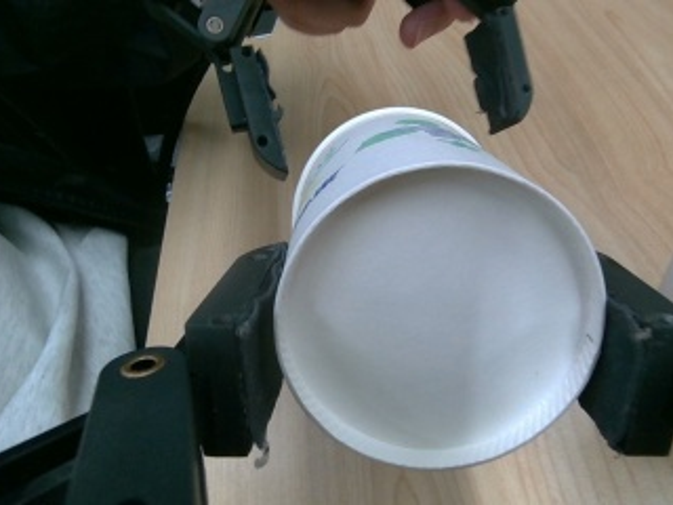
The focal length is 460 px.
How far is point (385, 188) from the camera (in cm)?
7.0
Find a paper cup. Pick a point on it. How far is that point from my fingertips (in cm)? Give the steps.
Where the fingertips would meet: pixel (417, 287), depth ≈ 11.2 cm
Paper cup: pixel (440, 308), depth ≈ 7.6 cm
Ahead = object depth - fingertip depth = 7.6 - 11.2 = -3.6 cm
Right of the fingertips ≈ 0.1 cm
Down from the fingertips ≈ 0.1 cm
Total distance = sqrt(ahead^2 + right^2 + down^2) = sqrt((-3.6)^2 + 0.1^2 + 0.1^2) = 3.6 cm
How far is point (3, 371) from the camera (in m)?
0.238
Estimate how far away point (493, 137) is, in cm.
29.0
